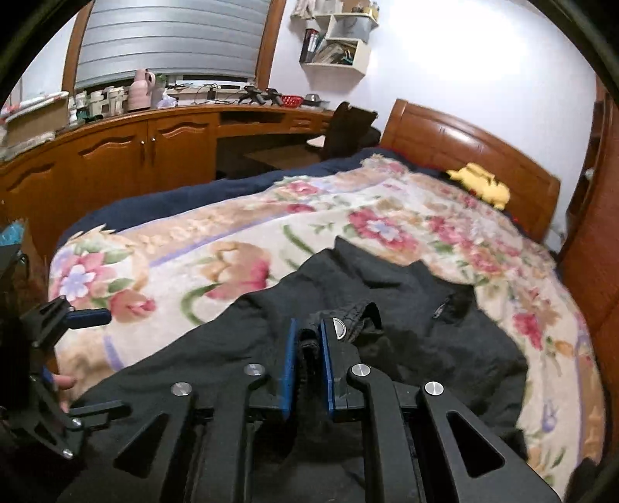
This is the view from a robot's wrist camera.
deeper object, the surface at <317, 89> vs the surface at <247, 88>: surface at <317, 89>
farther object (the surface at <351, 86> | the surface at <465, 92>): surface at <351, 86>
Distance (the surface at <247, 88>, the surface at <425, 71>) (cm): 129
